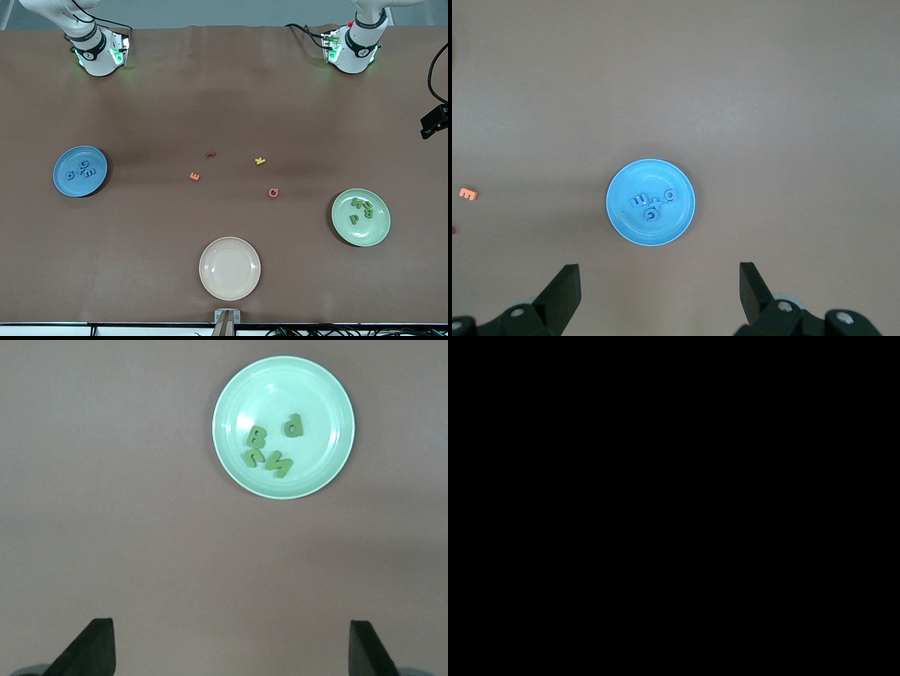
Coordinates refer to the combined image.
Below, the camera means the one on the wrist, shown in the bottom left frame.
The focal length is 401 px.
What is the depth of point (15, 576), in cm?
63.3
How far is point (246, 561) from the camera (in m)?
0.614
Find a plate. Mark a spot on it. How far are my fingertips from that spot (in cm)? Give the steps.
Where the fingertips would meet: pixel (231, 642), depth ≈ 16.4 cm
Plate: pixel (329, 395), depth ≈ 56.4 cm
Ahead = object depth - fingertip depth = 56.4 - 16.4 = 40.0 cm
Right of the fingertips ≈ 11.4 cm
Down from the fingertips ≈ -19.9 cm
Straight-line distance = sqrt(ahead^2 + right^2 + down^2) = sqrt(40.0^2 + 11.4^2 + (-19.9)^2) = 46.1 cm
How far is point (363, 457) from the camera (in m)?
0.586
